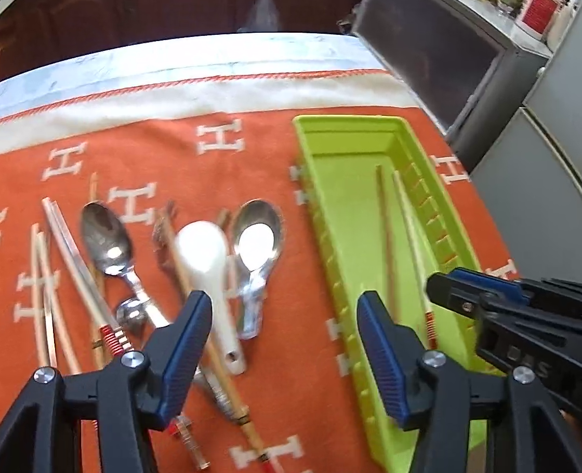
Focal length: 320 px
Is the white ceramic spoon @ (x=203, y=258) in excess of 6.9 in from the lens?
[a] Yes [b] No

a

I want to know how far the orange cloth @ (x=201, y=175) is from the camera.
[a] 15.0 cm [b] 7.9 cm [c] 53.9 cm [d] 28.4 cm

d

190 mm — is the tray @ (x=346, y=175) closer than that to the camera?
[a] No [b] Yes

a

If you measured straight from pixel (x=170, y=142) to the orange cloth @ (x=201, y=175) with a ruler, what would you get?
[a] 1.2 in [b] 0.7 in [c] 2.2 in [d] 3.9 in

c

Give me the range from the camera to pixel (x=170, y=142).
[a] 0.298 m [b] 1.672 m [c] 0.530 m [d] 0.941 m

a

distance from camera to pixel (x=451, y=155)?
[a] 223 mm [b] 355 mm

b

